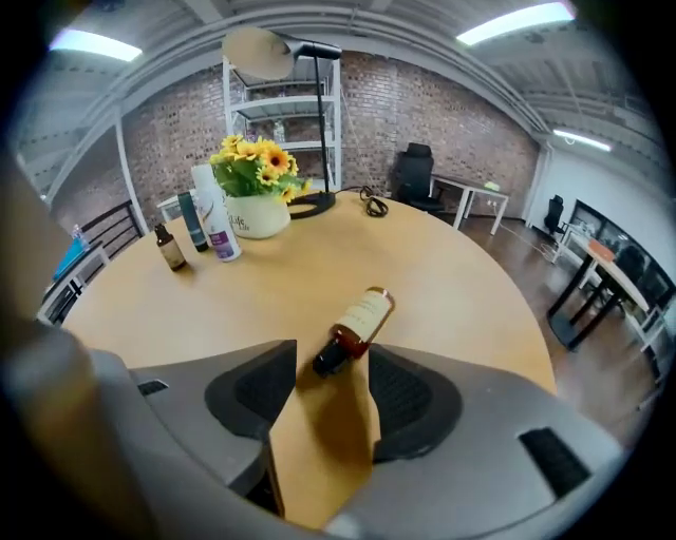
(1) How far is the fallen amber bottle at (359, 321) from me, looking through this camera (millimetres)?
Solution: 120 millimetres
(2) how about the spot at (242, 188), is it farther than 500 millimetres from the camera
(Y/N)
Solution: N
(3) What depth would a depth sensor at the camera report for the spot at (341, 368) (millimetres)?
Solution: 103 millimetres
(4) Depth comparison between the spot at (458, 169) and the spot at (382, 132): which is farther?
Solution: the spot at (458, 169)
(5) Quick one: depth of the spot at (435, 168) (millimetres)?
Solution: 2082 millimetres
